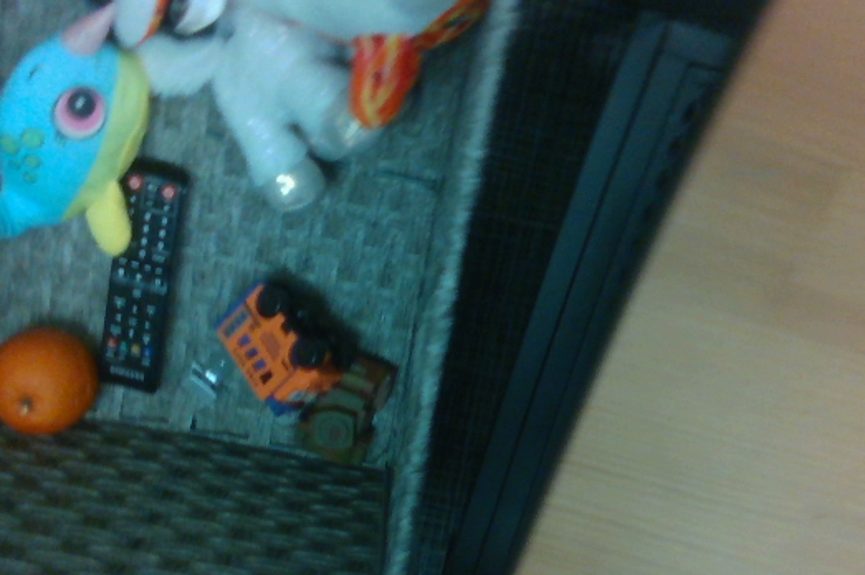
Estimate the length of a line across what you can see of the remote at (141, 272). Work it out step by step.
Actual span ≈ 17.6 cm
Endpoints: (125, 385), (157, 163)
Span in the image = sqrt((157 - 125)^2 + (385 - 163)^2) = 224 px
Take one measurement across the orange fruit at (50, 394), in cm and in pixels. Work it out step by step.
Actual span ≈ 7.8 cm
Endpoints: (12, 337), (71, 425)
Span in the image = sqrt((71 - 12)^2 + (425 - 337)^2) = 106 px
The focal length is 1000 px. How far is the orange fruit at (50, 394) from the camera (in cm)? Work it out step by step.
Depth = focal length * actual span / span in the image = 1000 * 7.8 / 106 = 73.6 cm
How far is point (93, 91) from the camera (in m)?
0.639
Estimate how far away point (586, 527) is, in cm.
29.7
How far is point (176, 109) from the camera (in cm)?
69.9
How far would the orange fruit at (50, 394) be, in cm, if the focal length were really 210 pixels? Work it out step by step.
Depth = focal length * actual span / span in the image = 210 * 7.8 / 106 = 15.5 cm
